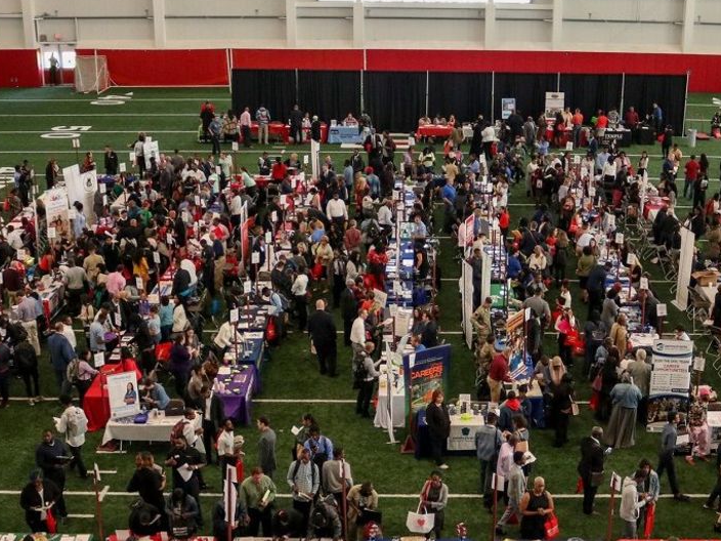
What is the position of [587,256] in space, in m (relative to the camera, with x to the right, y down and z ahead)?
(4.75, -0.29, 23.11)

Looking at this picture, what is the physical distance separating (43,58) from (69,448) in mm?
33893

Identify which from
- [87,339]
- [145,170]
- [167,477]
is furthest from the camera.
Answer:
[145,170]

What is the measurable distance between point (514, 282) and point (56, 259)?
9.62 m

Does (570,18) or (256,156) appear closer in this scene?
(256,156)

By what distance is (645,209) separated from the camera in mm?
27815

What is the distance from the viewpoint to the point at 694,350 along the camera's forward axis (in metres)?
20.6

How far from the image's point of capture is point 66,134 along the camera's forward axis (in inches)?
1530

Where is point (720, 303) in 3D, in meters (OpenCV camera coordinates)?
(6.97, 0.64, 21.17)

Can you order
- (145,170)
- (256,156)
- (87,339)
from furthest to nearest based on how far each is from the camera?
(256,156) → (145,170) → (87,339)

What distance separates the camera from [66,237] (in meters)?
25.4

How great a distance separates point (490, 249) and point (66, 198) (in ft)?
32.2

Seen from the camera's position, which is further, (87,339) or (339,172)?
(339,172)

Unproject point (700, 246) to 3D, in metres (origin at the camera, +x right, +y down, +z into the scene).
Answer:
(7.83, -0.56, 25.25)

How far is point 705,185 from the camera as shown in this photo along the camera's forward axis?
1120 inches

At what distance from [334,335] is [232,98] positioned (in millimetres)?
20815

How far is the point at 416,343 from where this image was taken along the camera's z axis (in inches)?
745

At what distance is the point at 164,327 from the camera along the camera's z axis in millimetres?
20719

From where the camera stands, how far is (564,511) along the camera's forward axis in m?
15.7

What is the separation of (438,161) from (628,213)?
9.23 metres

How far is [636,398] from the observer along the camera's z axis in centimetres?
1691

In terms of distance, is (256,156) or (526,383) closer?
(526,383)

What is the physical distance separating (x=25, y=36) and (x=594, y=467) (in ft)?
124
